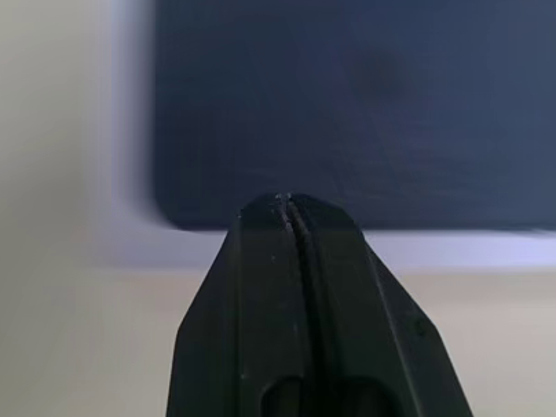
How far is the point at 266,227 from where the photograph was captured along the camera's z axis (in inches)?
2.97

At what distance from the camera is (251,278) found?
66 mm

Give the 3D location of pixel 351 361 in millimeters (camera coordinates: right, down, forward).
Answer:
(8, 17, 62)

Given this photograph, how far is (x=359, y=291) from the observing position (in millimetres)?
69

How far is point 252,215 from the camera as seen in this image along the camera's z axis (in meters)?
0.079

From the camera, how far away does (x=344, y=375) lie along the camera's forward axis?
0.199ft

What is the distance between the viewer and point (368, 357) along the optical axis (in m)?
0.063

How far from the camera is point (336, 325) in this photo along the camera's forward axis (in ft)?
0.214

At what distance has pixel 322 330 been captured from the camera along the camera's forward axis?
6.6 cm

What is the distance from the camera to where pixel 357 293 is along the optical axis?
68 millimetres

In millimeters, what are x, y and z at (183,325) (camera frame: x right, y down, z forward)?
(-11, 14, 65)

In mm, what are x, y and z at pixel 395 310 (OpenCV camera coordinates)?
(14, 12, 68)
